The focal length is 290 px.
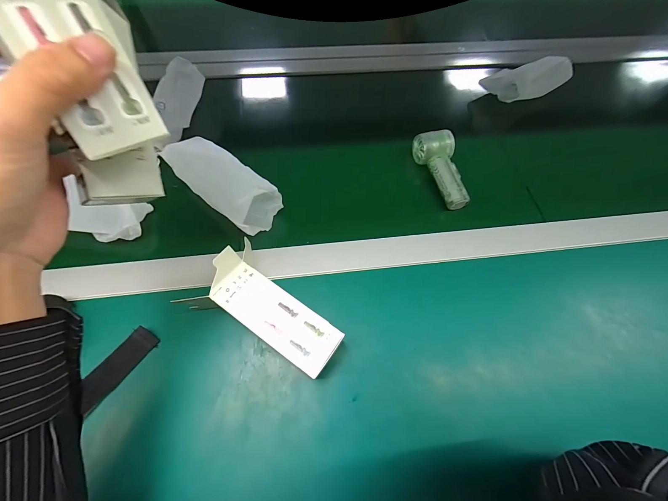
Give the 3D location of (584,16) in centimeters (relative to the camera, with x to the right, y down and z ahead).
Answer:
(77.4, -72.4, 88.1)

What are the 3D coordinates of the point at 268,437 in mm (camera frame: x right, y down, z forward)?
(-59, 170, 258)

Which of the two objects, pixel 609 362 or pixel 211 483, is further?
pixel 609 362

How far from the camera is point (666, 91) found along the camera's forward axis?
1.05 m

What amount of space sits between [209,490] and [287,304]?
0.17 m

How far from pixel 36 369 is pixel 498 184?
545 mm

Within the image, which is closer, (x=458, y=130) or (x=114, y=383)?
(x=114, y=383)

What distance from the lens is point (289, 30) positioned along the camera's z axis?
1.26 metres

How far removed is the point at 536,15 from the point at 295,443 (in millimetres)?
1401

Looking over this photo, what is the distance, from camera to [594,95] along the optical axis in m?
0.77

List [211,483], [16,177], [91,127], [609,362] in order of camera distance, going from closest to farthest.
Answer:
[16,177] → [91,127] → [211,483] → [609,362]

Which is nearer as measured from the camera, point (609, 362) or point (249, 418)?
point (249, 418)

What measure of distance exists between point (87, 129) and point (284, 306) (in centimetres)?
18.1

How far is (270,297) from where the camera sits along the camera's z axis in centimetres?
26.6

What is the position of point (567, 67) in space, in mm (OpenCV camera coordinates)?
(379, -297, 463)

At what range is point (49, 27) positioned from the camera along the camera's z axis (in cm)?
13.4

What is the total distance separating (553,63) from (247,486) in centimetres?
70.0

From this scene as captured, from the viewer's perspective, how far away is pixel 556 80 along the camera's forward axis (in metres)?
0.46

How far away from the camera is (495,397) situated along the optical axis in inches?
10.83

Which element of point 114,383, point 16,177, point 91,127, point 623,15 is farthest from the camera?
point 623,15

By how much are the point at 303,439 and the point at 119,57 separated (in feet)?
1.01

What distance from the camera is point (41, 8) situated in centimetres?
13.1

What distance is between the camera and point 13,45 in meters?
0.13
